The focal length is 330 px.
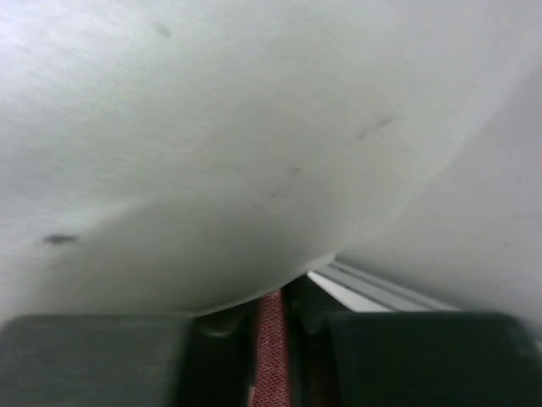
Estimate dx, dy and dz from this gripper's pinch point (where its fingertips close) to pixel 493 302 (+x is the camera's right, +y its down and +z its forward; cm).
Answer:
(25.4, 8.8, 23.1)

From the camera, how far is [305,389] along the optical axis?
0.061 m

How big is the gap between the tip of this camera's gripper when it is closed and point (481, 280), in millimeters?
336

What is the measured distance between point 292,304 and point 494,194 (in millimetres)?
297

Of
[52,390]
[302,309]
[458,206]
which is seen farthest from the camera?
[458,206]

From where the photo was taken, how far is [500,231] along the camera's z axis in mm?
324

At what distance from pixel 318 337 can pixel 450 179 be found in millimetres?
348

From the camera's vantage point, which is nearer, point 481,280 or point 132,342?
point 132,342

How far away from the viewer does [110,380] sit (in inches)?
1.18

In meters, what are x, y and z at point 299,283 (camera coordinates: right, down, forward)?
(0.007, 0.024, 0.102)

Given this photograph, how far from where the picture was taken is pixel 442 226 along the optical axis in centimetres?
38.6

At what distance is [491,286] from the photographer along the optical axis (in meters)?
0.370

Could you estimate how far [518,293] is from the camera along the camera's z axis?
345 millimetres

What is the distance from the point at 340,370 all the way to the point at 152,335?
22mm

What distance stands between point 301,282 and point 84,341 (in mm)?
76

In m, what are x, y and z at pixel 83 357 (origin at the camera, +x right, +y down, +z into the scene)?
(-0.018, 0.014, 0.031)

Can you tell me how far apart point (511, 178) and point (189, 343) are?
33.0cm

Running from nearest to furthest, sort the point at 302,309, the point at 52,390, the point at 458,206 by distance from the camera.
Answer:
the point at 52,390 < the point at 302,309 < the point at 458,206

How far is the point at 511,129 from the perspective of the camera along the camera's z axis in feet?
0.866

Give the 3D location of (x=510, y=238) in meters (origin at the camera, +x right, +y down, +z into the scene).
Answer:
(0.228, 0.032, 0.319)

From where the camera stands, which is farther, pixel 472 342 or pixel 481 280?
pixel 481 280

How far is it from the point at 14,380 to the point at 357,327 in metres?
0.033

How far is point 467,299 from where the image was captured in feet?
1.348

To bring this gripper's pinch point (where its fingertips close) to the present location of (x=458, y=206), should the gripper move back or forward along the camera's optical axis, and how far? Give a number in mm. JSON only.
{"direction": "forward", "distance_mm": 201}

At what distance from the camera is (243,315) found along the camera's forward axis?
8.0 centimetres

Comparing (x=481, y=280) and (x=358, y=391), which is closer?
(x=358, y=391)

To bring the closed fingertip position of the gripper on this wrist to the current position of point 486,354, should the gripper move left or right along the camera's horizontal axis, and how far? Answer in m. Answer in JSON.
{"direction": "right", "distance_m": 0.022}
